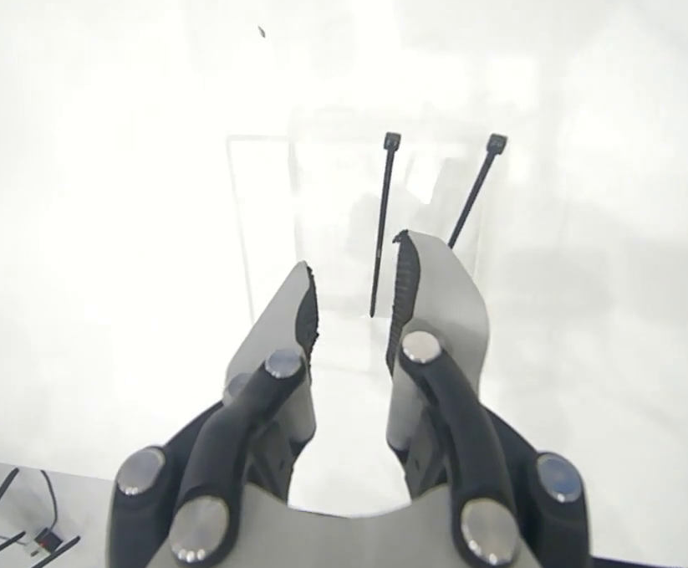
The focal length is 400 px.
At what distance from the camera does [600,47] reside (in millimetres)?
121

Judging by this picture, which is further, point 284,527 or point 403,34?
point 403,34

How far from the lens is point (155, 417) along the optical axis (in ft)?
0.934

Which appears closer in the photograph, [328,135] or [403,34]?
[403,34]

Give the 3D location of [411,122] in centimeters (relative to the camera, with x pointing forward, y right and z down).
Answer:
(14.9, 2.9, -6.6)

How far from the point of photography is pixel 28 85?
19.5 cm

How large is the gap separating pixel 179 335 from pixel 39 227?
0.109m

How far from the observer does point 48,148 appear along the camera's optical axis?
20.9 cm

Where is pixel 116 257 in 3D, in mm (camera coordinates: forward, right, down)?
(229, -135, -17)

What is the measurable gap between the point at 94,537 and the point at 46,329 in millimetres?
2692

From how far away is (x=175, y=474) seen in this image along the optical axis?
2.57 inches

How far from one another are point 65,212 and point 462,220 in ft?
0.758

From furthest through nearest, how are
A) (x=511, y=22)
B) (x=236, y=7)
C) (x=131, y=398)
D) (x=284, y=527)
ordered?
(x=131, y=398), (x=236, y=7), (x=511, y=22), (x=284, y=527)

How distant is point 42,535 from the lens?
2.398 meters

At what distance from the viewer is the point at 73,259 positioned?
24.1cm

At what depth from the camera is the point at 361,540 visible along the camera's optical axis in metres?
0.065

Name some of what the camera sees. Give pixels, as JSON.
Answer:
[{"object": "clear holder", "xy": [260, 227]}]

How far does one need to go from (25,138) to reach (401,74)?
0.690 feet
